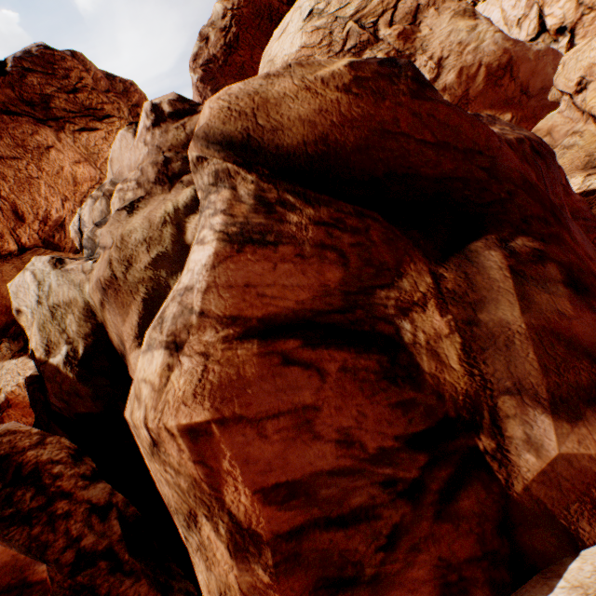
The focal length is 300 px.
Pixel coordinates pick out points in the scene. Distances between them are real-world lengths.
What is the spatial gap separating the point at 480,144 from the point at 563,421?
4648 millimetres

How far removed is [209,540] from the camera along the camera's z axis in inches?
126

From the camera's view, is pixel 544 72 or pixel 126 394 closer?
pixel 126 394

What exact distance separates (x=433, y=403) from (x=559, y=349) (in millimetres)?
1867

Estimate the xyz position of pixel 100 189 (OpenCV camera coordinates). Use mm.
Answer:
(-7289, -3996, 10977)

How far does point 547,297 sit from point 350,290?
9.58 feet

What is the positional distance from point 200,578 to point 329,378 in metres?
2.69

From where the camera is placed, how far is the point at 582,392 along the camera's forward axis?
3.93m

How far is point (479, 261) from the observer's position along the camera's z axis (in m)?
4.73

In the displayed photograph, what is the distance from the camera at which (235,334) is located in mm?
3828

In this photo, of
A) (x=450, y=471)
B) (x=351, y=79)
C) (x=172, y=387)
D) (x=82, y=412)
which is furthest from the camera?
(x=82, y=412)

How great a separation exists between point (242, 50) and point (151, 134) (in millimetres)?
47926

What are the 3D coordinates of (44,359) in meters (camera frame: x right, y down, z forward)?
(-6.03, 1.47, 7.09)

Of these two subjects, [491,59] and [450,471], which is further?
[491,59]

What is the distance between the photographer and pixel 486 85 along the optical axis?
79.9 feet

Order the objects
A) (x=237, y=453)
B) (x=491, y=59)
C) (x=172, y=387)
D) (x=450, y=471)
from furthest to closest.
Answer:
(x=491, y=59) → (x=450, y=471) → (x=172, y=387) → (x=237, y=453)

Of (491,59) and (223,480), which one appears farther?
(491,59)

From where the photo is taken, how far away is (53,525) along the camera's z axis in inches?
204

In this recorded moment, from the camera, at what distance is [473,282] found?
463 centimetres

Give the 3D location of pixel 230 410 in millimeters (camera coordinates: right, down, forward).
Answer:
(-718, 1194, 3170)

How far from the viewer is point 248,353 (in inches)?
146

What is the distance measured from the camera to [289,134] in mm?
4953

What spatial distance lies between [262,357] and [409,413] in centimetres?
223
